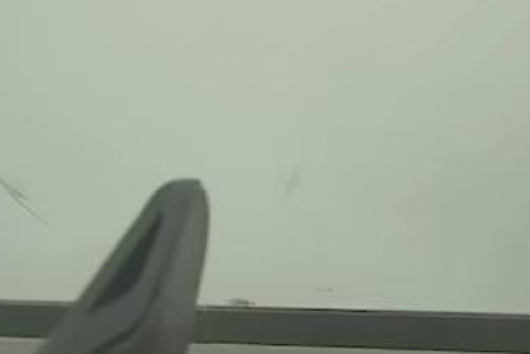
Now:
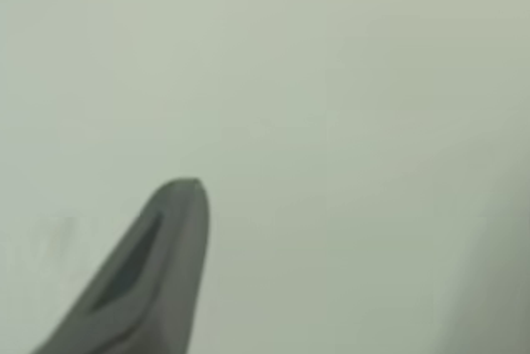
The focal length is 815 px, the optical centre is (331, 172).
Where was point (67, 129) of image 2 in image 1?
[306, 96]
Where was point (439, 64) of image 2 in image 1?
out of view
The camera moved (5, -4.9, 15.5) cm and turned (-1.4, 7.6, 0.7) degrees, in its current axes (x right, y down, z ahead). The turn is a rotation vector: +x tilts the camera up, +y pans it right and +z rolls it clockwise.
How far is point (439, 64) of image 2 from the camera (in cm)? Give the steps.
Match in image 1: out of view, so can't triangulate
Estimated depth ≈ 43.8 cm
